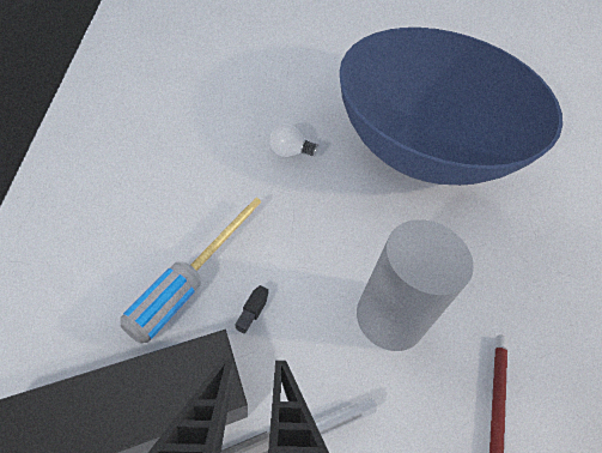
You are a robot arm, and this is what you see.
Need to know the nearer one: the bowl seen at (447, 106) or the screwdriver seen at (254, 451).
The screwdriver

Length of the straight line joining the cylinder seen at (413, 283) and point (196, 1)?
About 45.3 centimetres

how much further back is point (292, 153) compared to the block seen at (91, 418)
About 14.6 centimetres

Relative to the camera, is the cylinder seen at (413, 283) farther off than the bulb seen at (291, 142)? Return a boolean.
False

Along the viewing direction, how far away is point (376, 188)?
About 36.3 centimetres

